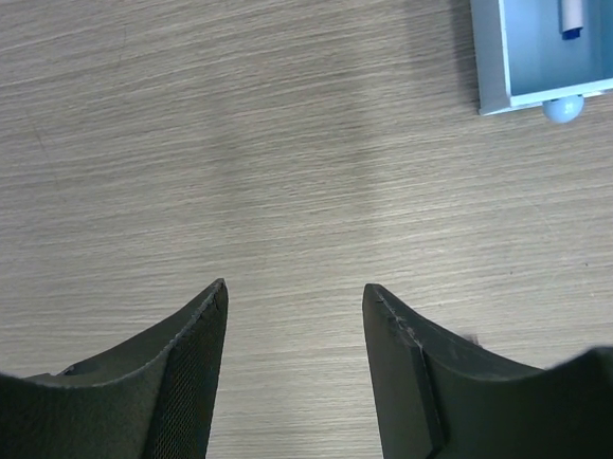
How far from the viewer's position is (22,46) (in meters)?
0.301

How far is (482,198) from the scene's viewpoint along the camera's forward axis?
10.84 inches

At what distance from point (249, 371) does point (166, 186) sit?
0.512ft

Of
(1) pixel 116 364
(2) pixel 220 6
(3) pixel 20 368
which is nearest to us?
(1) pixel 116 364

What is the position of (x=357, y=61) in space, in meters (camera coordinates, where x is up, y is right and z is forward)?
(0.109, 0.033, 0.270)

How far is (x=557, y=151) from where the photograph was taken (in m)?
0.263

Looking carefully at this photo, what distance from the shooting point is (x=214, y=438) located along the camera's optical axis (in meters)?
0.342

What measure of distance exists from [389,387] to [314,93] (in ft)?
0.713

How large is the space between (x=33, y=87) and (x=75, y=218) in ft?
0.329

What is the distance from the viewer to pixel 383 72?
269 mm

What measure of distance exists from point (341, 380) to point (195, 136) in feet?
0.689

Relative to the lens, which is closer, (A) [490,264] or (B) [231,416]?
(A) [490,264]

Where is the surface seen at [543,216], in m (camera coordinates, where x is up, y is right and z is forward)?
(0.009, 0.156, 0.272)

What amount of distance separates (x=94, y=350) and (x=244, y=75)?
0.828ft

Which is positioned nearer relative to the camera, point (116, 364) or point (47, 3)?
point (116, 364)

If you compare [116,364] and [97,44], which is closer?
[116,364]

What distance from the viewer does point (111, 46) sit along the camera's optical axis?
29.2 cm

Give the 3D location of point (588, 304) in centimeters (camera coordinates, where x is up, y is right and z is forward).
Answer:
(-5.1, 19.1, 27.8)

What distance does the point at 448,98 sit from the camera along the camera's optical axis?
0.875 feet

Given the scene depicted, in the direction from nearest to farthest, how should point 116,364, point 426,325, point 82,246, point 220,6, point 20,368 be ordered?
1. point 116,364
2. point 426,325
3. point 220,6
4. point 82,246
5. point 20,368

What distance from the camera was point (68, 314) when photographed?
1.114ft

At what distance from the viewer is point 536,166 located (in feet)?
0.874

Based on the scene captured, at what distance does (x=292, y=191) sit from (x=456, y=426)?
0.786 feet
